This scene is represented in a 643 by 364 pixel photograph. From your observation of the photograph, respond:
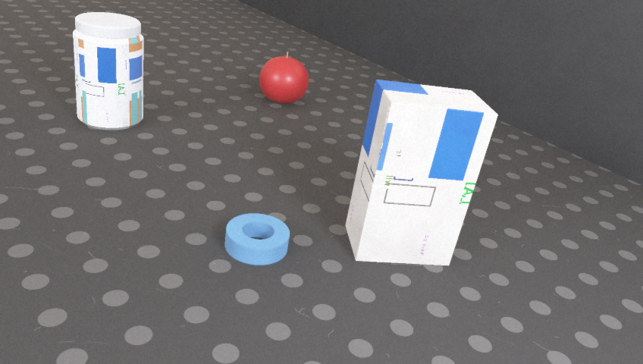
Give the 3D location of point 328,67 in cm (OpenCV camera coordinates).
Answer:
(1.5, -24.6, 116.7)

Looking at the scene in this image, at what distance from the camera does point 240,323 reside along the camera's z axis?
450mm

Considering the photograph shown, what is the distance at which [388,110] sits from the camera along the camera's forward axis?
0.481m

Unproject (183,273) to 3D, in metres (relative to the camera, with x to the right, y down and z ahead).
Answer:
(-0.125, 0.083, 0.494)

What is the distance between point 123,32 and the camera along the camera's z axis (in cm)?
67.8

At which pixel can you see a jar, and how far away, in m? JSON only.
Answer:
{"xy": [108, 70], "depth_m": 0.687}

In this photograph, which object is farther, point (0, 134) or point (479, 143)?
point (0, 134)

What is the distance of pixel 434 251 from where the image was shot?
55.9 centimetres

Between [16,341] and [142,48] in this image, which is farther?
[142,48]

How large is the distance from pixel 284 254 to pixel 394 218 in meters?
0.114

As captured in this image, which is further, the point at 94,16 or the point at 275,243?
the point at 94,16

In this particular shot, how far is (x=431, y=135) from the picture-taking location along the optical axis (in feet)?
1.621

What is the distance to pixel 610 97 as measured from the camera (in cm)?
86.5

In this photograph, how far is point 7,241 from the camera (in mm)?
495

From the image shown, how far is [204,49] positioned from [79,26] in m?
0.475

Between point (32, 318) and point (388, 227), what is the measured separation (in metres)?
0.317

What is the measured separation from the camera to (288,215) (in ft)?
2.000

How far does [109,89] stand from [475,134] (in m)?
0.464

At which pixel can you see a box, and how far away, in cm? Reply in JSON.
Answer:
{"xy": [416, 172], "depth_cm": 51.1}
